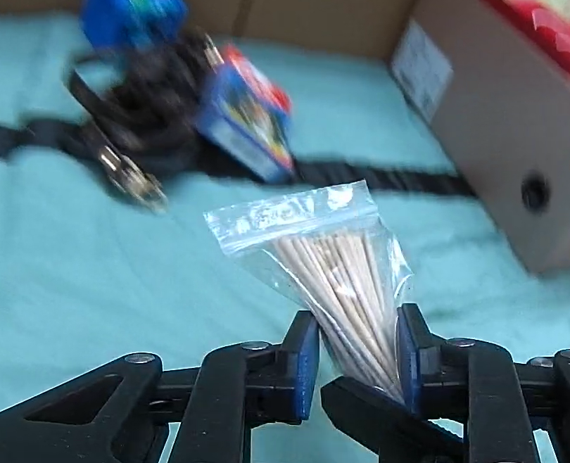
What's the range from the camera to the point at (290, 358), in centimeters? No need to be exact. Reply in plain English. The distance from the camera to the point at (290, 358) is 11 cm.
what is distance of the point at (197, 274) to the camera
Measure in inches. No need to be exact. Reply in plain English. Measured from the camera, the point at (197, 274) is 10 in away.
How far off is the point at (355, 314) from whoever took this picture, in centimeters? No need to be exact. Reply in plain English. The point at (355, 314) is at a depth of 15 cm.
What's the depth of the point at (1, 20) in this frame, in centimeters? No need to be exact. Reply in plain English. Along the camera's viewing axis, the point at (1, 20) is 35 cm out.
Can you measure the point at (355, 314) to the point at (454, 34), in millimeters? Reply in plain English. Between the point at (355, 314) and the point at (454, 34), the distance is 320 mm.
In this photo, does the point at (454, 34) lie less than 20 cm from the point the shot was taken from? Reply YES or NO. NO.
